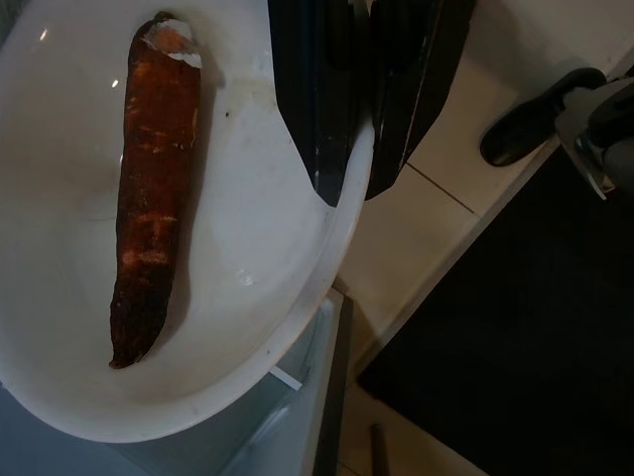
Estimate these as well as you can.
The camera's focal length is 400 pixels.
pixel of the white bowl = (244, 276)
